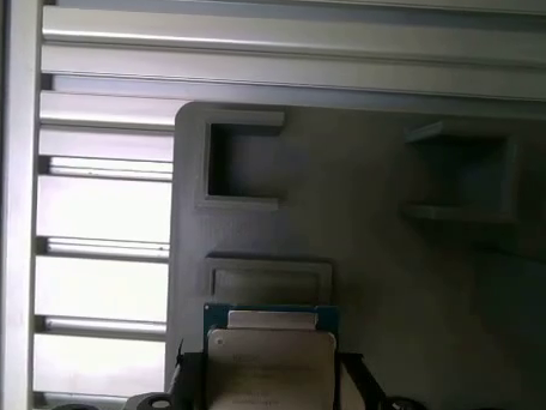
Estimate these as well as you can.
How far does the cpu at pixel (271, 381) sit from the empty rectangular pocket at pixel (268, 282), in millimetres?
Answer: Around 63 millimetres.
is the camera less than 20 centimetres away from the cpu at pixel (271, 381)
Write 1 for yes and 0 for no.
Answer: 1
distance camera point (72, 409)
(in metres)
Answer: Depth: 0.100 metres.
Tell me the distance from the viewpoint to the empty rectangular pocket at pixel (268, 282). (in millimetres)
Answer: That's 213 millimetres.
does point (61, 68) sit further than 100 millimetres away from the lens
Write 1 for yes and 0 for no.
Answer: 1
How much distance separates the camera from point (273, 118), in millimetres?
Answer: Close to 186 millimetres.
